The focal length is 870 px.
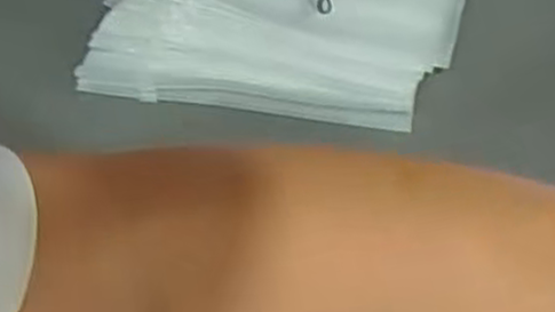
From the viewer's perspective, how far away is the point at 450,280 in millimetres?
247

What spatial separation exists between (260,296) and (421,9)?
0.421 metres

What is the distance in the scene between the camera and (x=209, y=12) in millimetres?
627

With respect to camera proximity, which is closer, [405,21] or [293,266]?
[293,266]

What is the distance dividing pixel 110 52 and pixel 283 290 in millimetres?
394

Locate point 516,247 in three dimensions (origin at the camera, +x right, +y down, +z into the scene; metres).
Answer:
(0.069, 0.026, 0.248)

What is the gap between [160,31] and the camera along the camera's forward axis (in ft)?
2.047

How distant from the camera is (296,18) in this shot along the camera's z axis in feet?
2.041

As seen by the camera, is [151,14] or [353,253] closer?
[353,253]

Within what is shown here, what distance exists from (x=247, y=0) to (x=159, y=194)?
39.9 cm

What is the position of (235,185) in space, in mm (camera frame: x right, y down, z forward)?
(-12, 9, 260)

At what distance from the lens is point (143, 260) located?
0.837 ft

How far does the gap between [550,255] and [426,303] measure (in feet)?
0.128

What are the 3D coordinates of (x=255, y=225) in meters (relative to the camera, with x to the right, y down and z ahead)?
(-0.006, 0.020, 0.252)

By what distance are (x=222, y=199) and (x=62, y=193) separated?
0.046 metres

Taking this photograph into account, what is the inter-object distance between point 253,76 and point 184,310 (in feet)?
1.205

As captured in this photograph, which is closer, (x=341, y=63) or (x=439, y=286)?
(x=439, y=286)

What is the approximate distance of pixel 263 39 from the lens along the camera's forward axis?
60.6 centimetres

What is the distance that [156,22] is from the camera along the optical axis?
626 mm

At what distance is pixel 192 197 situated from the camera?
0.259 m

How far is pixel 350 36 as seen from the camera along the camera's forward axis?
63.8cm
